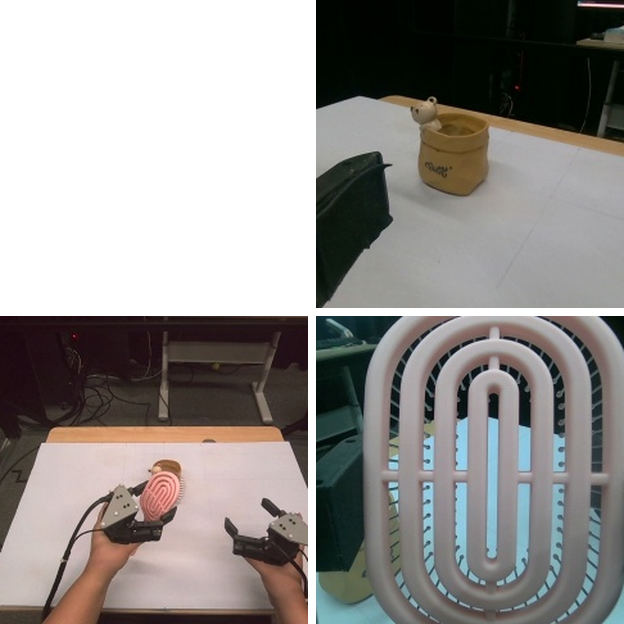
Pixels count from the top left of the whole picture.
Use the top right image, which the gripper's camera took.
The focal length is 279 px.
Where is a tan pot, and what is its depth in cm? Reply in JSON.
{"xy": [454, 154], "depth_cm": 29.9}
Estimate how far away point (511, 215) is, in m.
0.30
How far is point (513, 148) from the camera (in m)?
0.44
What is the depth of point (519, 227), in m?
0.28
